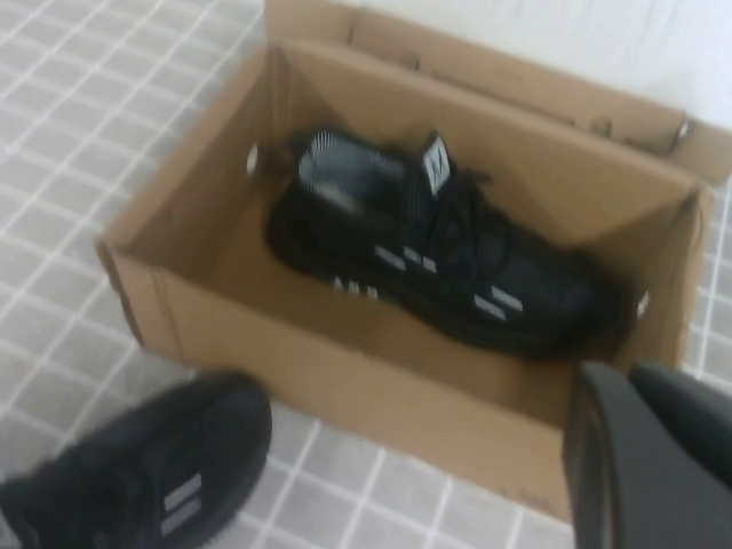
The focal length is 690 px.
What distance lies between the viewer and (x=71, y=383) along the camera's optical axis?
0.471m

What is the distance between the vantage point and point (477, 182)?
0.503 m

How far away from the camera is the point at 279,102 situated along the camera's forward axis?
529 mm

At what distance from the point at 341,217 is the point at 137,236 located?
146mm

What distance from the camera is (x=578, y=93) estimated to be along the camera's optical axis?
58.6 centimetres

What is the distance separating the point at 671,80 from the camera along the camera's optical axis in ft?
1.828

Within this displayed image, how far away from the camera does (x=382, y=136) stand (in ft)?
1.718

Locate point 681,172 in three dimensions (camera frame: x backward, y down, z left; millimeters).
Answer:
(-460, -73, -215)

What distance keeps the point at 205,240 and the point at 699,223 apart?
33.0 cm

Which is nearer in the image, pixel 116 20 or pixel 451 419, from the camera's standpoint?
pixel 451 419

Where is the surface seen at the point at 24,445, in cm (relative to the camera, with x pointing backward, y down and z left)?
(-44.5, 10.5, 21.2)

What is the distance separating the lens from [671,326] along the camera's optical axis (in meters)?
0.398

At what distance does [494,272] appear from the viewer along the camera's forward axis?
476 millimetres

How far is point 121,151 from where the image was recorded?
59.5cm

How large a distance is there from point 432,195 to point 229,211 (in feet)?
0.520

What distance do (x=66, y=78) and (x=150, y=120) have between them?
0.096 m

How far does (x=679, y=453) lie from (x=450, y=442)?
13.30 inches

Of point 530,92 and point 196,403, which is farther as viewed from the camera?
point 530,92

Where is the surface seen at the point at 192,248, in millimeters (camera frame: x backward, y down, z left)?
(-481, -23, 114)

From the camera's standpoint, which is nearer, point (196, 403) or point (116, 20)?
point (196, 403)

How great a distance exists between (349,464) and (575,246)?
0.788 ft
